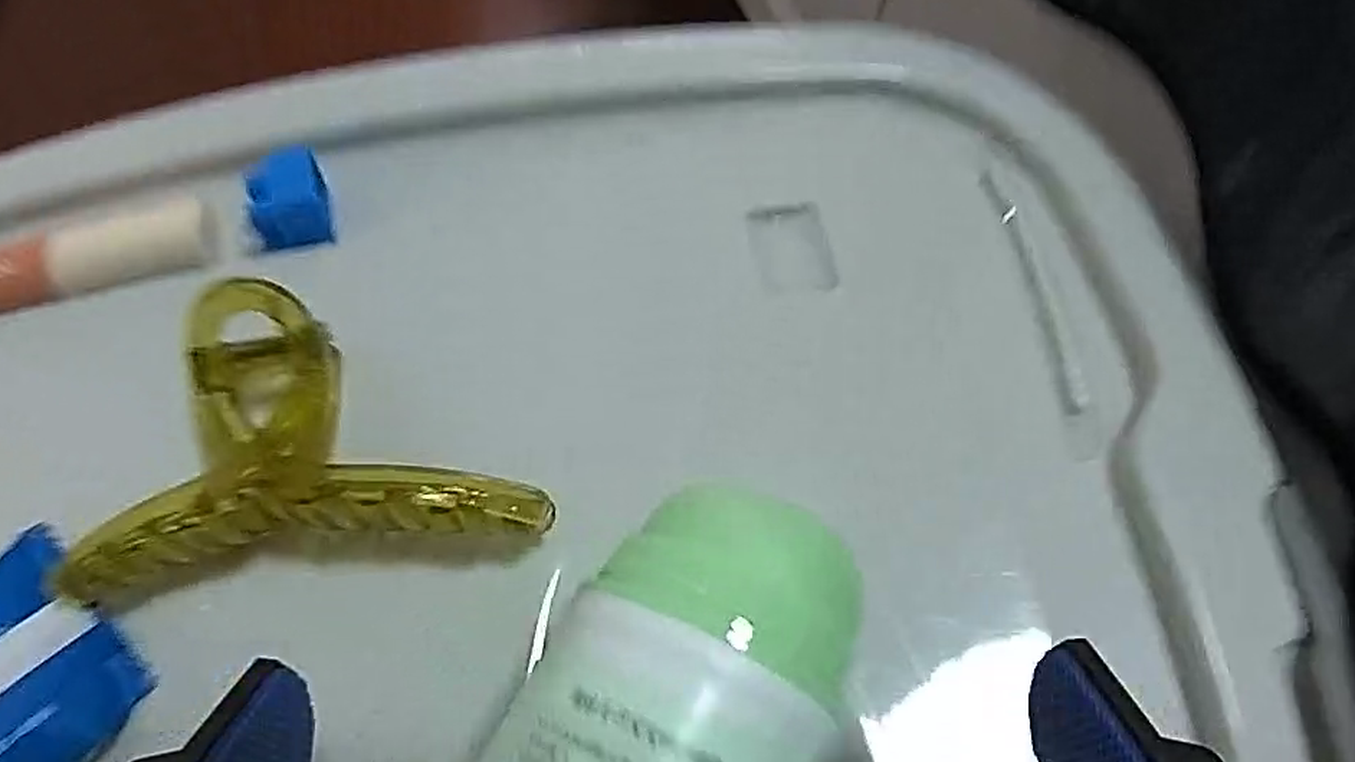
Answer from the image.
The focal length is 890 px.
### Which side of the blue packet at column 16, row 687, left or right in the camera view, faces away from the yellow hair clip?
left

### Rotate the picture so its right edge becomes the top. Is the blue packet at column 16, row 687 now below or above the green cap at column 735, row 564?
below

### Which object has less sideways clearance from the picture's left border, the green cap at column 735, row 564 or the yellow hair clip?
the yellow hair clip

